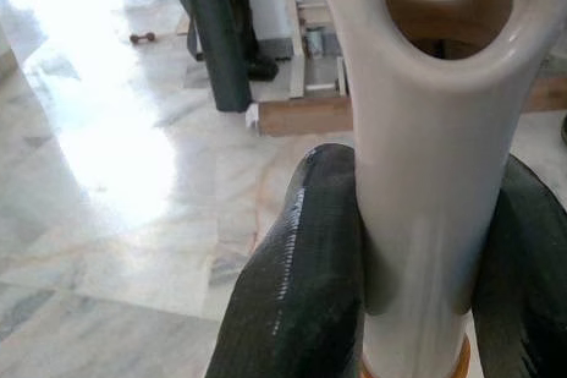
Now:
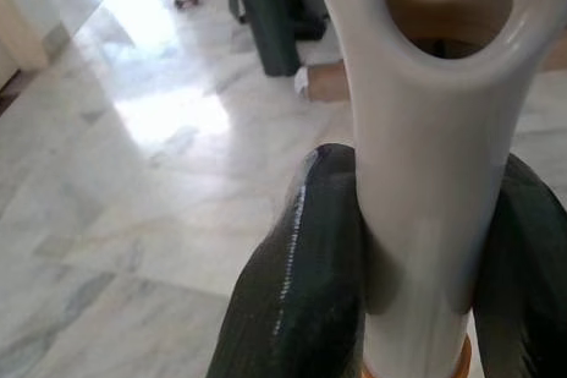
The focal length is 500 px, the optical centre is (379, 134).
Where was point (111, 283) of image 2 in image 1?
[49, 299]
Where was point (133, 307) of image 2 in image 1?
[71, 322]
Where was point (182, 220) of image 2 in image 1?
[127, 241]
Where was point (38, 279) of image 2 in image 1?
out of view
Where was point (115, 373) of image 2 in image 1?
out of view
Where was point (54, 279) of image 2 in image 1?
out of view
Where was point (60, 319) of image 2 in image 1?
out of view
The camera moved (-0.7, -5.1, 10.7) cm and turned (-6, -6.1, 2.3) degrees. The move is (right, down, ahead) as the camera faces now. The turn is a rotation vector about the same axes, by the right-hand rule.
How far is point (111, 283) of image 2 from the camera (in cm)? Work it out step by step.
Same point in image 1: (49, 299)
Lens distortion: small
With the camera's turn undone = (49, 299) rotated by (6, 6.1, -2.3) degrees = (134, 246)
Parallax in y = 246 − 283 = -37 px
Pixels from centre = 246 − 134 = 112 px
Depth = (focal length × move down − pixels from centre × move ahead) ÷ parallax = (500 × (-5.1) − 112 × 10.7) ÷ (-37) = (-2550 − 1198.4) ÷ (-37) = -3748.4 ÷ (-37) = 101.3 cm
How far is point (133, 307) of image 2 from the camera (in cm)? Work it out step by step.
Same point in image 1: (71, 322)
Lens distortion: small
With the camera's turn undone = (71, 322) rotated by (6, 6.1, -2.3) degrees = (155, 266)
Parallax in y = 266 − 307 = -41 px
Pixels from centre = 266 − 134 = 132 px
Depth = (focal length × move down − pixels from centre × move ahead) ÷ parallax = (500 × (-5.1) − 132 × 10.7) ÷ (-41) = (-2550 − 1412.4) ÷ (-41) = -3962.4 ÷ (-41) = 96.6 cm
